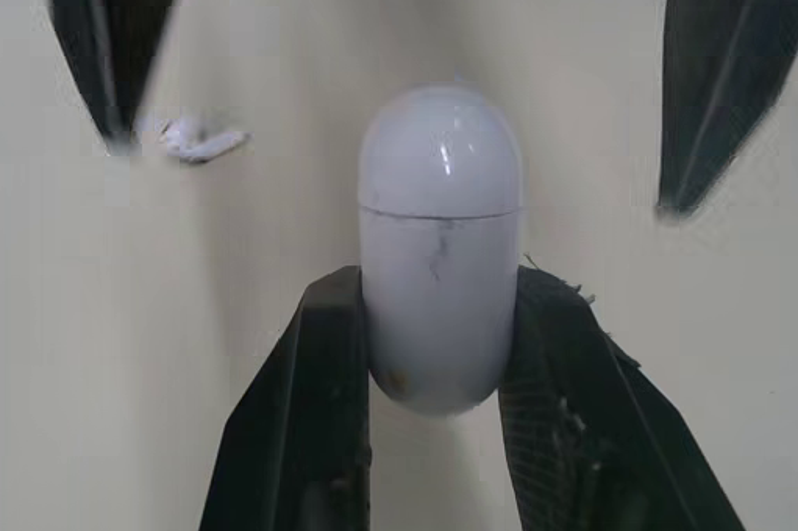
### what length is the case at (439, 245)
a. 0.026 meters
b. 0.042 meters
b

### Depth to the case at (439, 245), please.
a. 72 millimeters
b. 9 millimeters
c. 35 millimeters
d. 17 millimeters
a

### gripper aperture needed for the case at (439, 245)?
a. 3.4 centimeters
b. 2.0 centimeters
b

